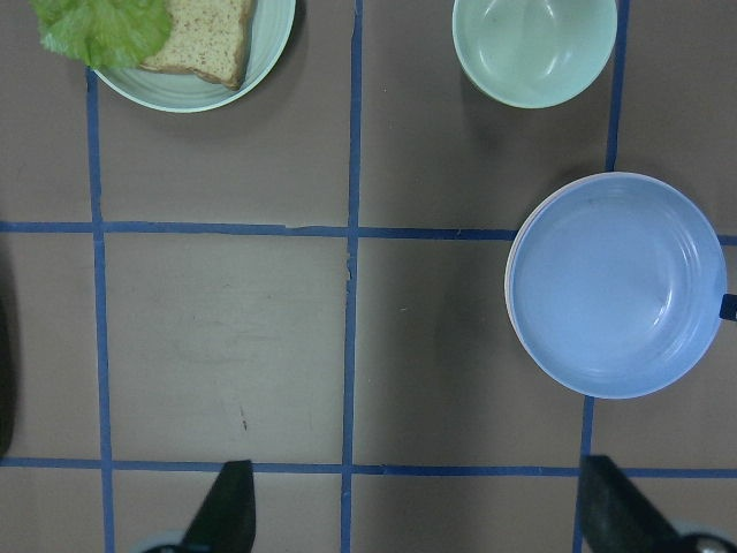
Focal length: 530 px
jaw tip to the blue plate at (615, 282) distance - 41.9 cm
